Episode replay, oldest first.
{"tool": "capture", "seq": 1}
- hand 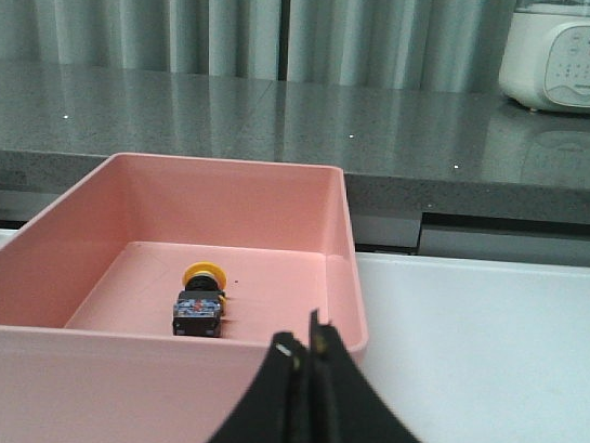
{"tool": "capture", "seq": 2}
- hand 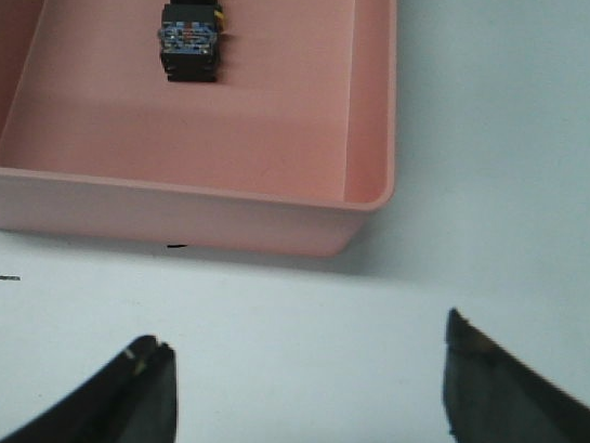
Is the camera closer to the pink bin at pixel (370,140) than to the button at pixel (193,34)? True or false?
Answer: True
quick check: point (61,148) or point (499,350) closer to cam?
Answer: Point (499,350)
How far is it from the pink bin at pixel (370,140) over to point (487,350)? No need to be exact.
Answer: ~8 in
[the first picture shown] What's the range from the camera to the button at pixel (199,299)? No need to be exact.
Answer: ~17 in
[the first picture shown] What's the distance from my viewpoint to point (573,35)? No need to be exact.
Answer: ~35 in
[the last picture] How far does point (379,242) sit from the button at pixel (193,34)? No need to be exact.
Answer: ~7 in
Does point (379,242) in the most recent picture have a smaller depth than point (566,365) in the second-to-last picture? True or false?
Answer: True
